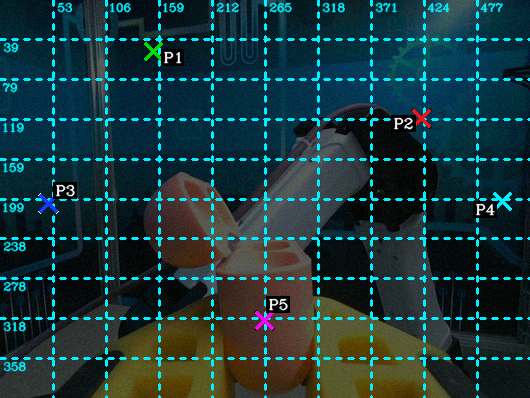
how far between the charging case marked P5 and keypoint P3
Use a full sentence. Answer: The distance from the charging case marked P5 to keypoint P3 is 860 millimetres.
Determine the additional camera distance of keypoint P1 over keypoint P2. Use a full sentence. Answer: Along the optical axis, keypoint P1 is offset behind keypoint P2 by 141 millimetres.
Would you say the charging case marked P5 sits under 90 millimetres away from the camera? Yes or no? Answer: Yes.
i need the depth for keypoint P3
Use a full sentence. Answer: Along the camera's viewing axis, keypoint P3 is 758 millimetres out.
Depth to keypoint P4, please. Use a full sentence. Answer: Along the camera's viewing axis, keypoint P4 is 669 millimetres out.
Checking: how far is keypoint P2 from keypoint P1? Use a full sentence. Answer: The direct distance between keypoint P2 and keypoint P1 works out to 668 millimetres.
